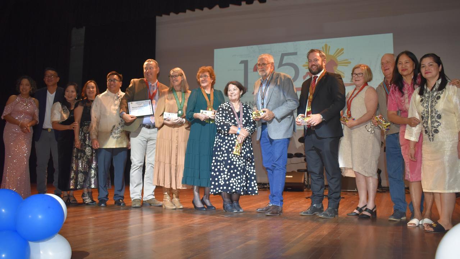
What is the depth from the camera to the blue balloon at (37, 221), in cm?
174.4
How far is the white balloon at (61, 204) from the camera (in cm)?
204.1
